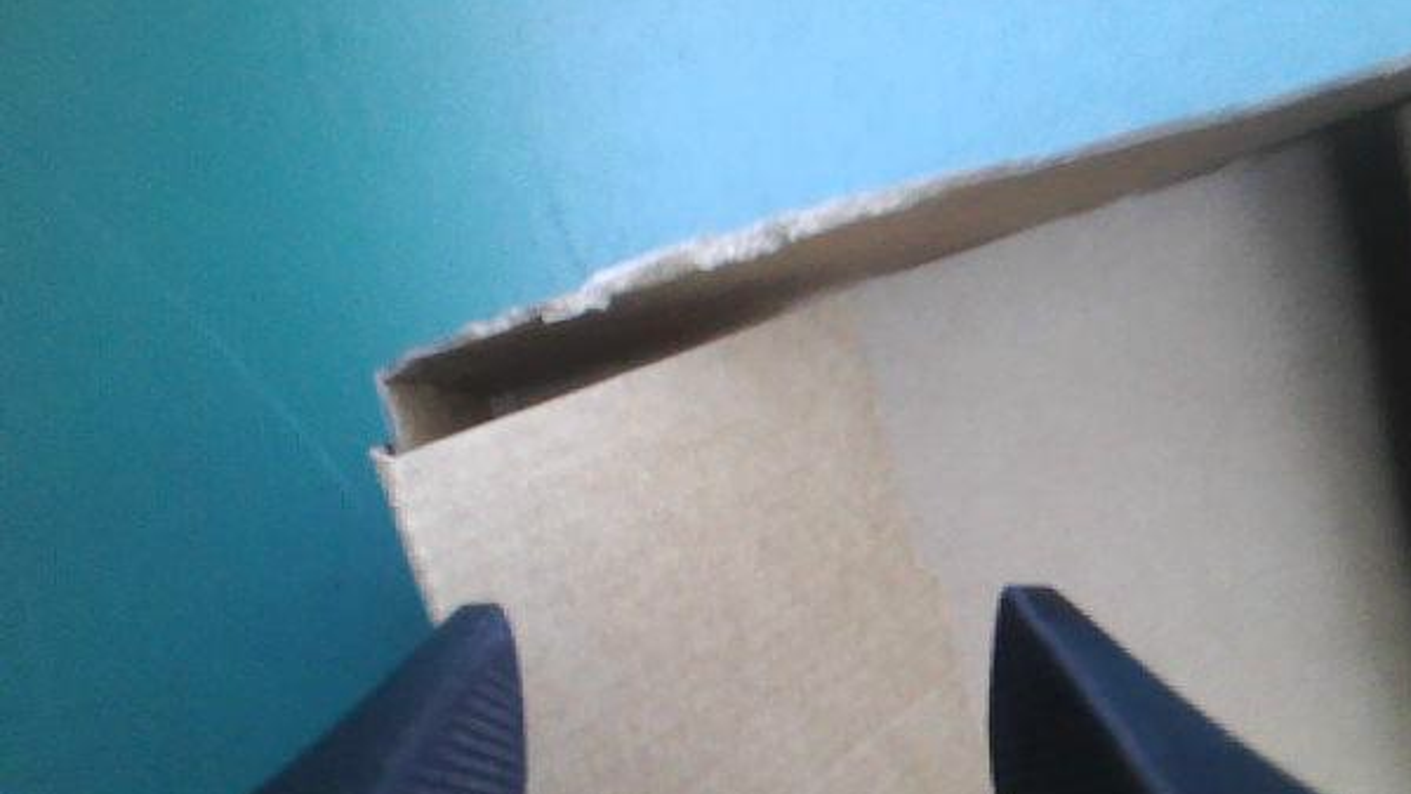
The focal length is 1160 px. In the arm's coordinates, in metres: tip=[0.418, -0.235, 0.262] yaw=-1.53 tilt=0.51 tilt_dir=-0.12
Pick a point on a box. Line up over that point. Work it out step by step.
Box: pixel (1249, 439)
Where the gripper would land: (694, 598)
Offset right in the image: about 0.146 m
Offset up in the image: about 0.037 m
Image right, in the arm's axes = (cos(yaw), sin(yaw)) = (cos(-1.53), sin(-1.53)) = (0.041, -0.999)
Image up, in the arm's axes = (-sin(yaw), cos(yaw)) = (0.999, 0.041)
Move = offset right * image right + offset up * image up = 0.146 * (0.041, -0.999) + 0.037 * (0.999, 0.041) = (0.043, -0.144) m
Goal = tip + move = (0.418, -0.235) + (0.043, -0.144) = (0.461, -0.379) m
Length of the move = sqrt(0.043^2 + (-0.144)^2) = 0.150 m
Already lined up (within 0.02 m)? 0.150 >= 0.02, so no
